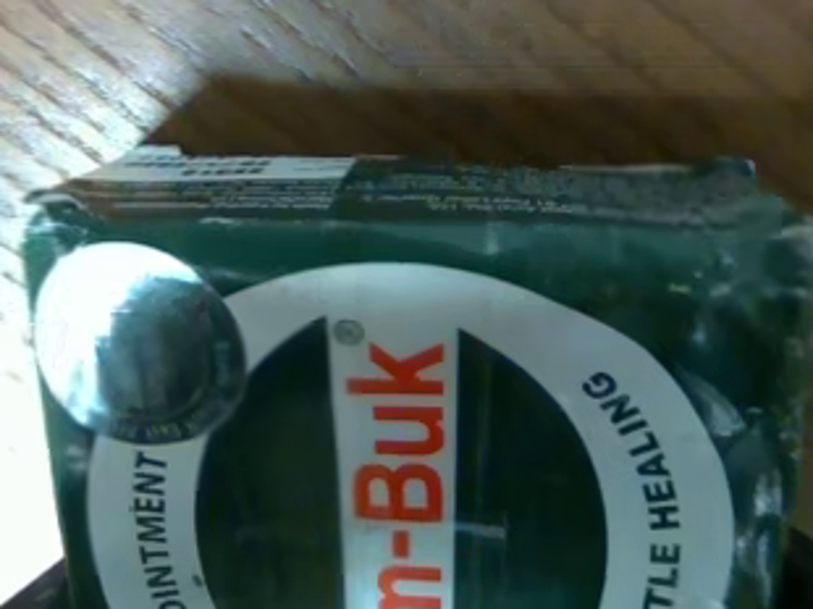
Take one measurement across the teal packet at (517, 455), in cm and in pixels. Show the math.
Real size ≈ 5.9 cm
Endpoints: (51, 455), (798, 455)
Size in the image = 798 − 51 = 747 px
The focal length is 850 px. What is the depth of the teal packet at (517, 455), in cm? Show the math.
Depth = focal length × real size / size in the image = 850 × 5.9 / 747 = 6.7 cm
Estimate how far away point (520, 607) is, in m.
0.070
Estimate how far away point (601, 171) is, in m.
0.078
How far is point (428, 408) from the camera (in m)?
0.065
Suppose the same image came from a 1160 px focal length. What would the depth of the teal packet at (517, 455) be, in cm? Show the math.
Depth = focal length × real size / size in the image = 1160 × 5.9 / 747 = 9.2 cm
